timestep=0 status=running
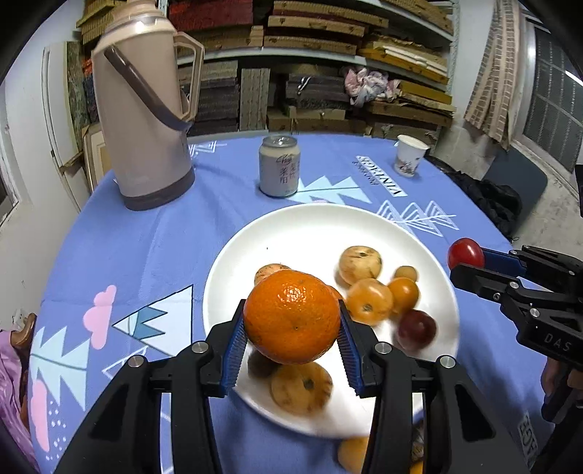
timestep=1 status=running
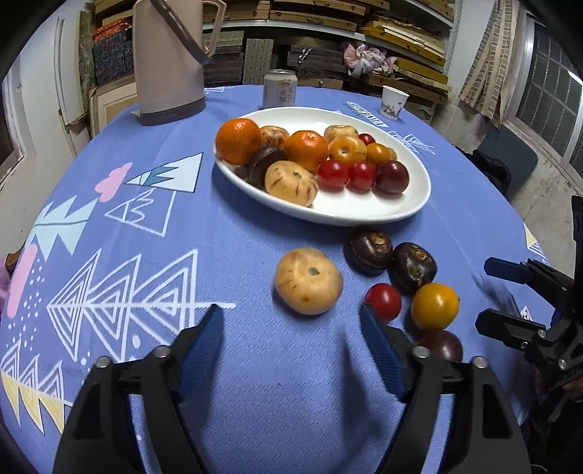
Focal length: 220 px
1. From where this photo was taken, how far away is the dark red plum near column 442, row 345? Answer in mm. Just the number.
104
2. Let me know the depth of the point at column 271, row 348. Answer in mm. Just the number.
130
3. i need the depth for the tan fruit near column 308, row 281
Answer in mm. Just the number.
130
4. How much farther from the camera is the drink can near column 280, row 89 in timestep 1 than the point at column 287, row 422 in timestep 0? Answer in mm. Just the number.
218
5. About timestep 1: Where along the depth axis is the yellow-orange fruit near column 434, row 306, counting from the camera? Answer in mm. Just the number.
124
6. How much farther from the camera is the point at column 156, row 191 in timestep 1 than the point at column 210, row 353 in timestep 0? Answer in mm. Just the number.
139
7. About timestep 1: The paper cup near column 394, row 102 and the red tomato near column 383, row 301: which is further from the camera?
paper cup
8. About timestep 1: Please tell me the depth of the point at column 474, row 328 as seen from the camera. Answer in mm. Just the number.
145
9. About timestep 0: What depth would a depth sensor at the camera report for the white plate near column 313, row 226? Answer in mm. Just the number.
281
